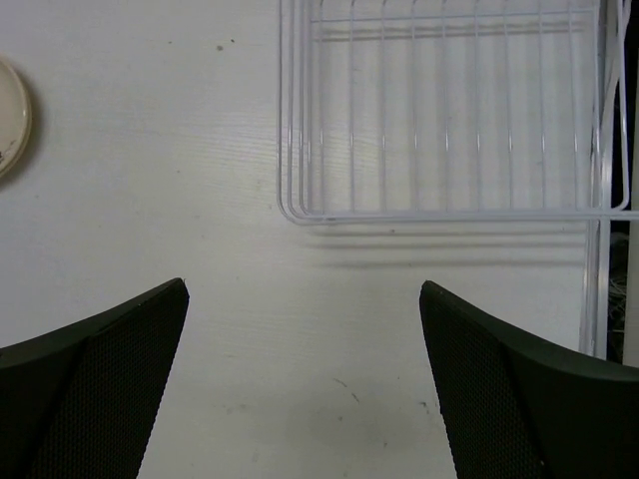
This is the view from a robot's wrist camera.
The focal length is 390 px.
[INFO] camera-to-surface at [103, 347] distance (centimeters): 9
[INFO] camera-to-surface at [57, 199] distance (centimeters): 42
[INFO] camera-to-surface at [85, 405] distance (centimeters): 9
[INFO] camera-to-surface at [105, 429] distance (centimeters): 9
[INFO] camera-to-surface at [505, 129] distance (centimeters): 39
